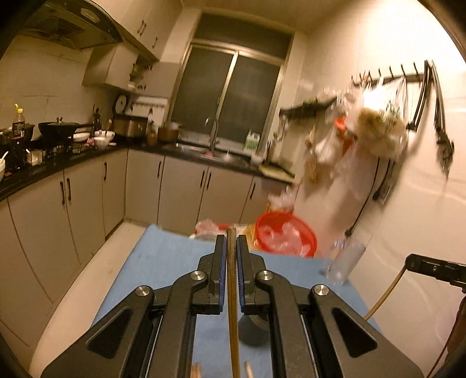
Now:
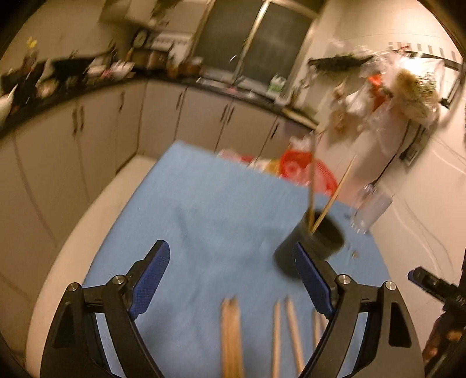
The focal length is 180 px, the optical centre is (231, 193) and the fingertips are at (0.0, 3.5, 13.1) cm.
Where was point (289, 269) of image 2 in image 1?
[246, 340]
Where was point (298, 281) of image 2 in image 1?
[257, 348]
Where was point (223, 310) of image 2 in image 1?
[191, 372]
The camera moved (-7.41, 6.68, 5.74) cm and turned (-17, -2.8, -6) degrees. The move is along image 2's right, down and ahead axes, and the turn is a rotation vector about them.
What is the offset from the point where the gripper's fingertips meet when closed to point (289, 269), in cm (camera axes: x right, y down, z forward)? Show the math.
Same point in image 1: (246, 340)
Lens distortion: too large to triangulate
Estimated depth ≈ 25.7 cm
Right of the camera ≈ 9.1 cm
Down from the camera ≈ 12.0 cm
Offset = (right, down, depth) − fingertips = (9.1, 12.0, 25.7) − (0.0, 3.5, 13.1) = (9.1, 8.5, 12.6) cm
Between the fingers? no
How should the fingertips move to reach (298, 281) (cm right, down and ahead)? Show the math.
Same point in image 1: (257, 348)
Lens distortion: too large to triangulate
Estimated depth ≈ 26.5 cm
Right of the camera ≈ 11.4 cm
Down from the camera ≈ 14.9 cm
Offset = (right, down, depth) − fingertips = (11.4, 14.9, 26.5) − (0.0, 3.5, 13.1) = (11.4, 11.4, 13.4) cm
Between the fingers? no
